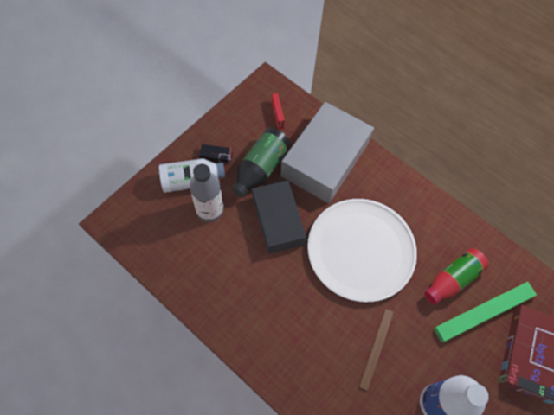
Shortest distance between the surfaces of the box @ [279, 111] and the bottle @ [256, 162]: 35 mm
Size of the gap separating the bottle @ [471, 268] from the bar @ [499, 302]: 35 mm
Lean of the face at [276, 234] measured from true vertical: 90°
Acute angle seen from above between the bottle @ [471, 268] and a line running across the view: 37°
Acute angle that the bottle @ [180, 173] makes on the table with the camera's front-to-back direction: 76°
